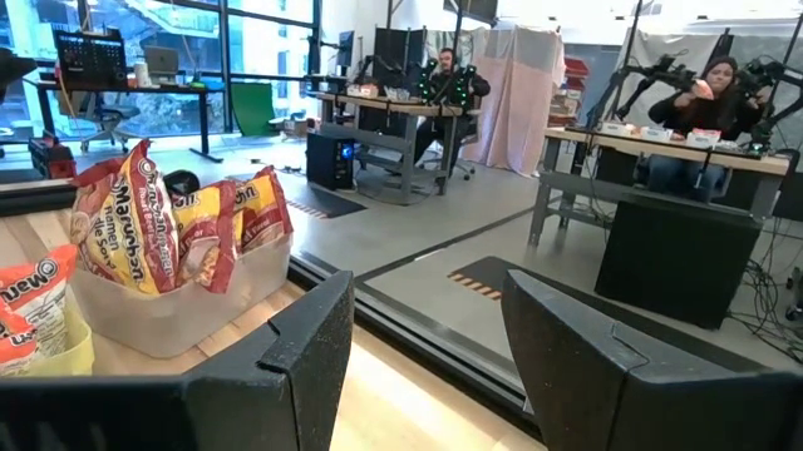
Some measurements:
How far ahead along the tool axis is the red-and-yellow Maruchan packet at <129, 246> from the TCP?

Approximately 19.7cm.

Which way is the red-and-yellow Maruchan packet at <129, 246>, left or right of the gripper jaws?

Left.

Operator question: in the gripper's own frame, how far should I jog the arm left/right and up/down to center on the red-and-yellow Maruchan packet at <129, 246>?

Left 22.4cm; down 7.1cm.

